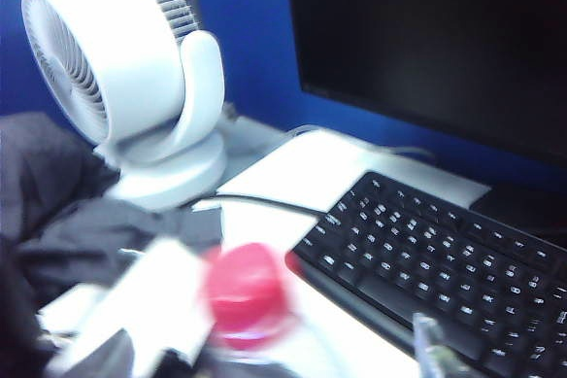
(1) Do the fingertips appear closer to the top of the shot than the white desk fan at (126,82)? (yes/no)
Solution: no
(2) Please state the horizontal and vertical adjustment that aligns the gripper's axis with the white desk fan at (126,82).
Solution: left: 8.0 inches, down: 3.8 inches
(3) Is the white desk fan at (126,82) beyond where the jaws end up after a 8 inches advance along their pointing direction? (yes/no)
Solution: yes
